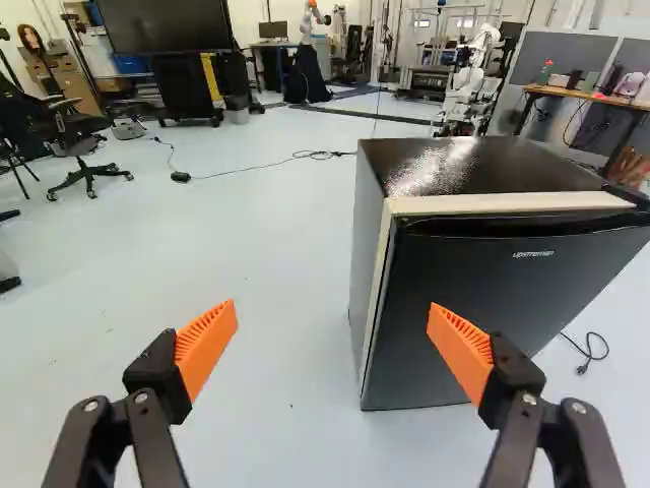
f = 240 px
Does the pale blue-grey floor at pixel (265, 264) lie beyond 2 meters of the camera? no
Which lies at the greater depth: the point at (610, 326) or the point at (130, 399)? the point at (610, 326)
Please report the distance between the lens and the point at (554, 254). A rough figure will do. 0.4 meters
